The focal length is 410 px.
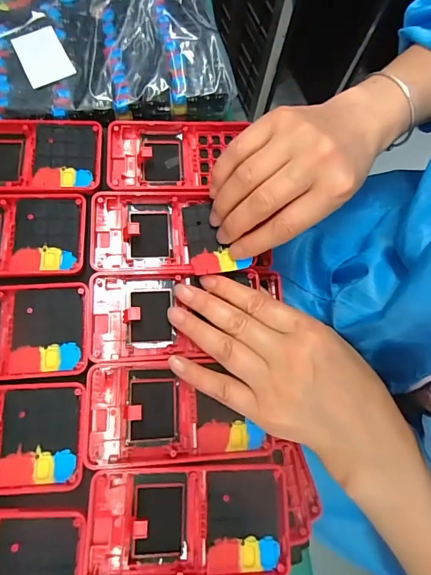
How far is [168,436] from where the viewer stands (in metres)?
0.290

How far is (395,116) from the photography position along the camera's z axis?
0.992 feet

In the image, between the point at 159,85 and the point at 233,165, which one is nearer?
the point at 233,165

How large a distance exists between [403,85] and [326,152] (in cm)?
13.4

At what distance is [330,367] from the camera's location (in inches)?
10.37

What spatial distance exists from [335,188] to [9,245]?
23.3 cm

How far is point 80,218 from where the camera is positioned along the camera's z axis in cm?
30.5

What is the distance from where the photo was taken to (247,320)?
0.923 ft

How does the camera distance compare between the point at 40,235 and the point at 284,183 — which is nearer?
the point at 284,183

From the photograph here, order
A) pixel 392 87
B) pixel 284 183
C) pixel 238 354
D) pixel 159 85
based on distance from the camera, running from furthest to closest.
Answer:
pixel 159 85 > pixel 392 87 > pixel 238 354 > pixel 284 183

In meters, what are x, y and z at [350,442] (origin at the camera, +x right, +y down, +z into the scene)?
(0.084, 0.095, 0.272)

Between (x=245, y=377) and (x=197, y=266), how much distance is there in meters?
0.081

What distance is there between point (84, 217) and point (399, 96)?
0.263m

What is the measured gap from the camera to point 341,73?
97.9 cm

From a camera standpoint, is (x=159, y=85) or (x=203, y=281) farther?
(x=159, y=85)

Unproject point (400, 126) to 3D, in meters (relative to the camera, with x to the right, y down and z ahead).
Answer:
(0.142, -0.124, 0.303)

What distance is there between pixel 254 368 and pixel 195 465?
2.80 inches

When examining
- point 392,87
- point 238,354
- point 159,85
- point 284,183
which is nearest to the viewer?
point 284,183

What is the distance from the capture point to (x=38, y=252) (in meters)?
0.297

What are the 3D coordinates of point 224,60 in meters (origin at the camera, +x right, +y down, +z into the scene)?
(0.009, -0.220, 0.371)

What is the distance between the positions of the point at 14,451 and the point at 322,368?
0.653 feet

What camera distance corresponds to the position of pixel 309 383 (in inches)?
10.30

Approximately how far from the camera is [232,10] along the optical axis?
866mm
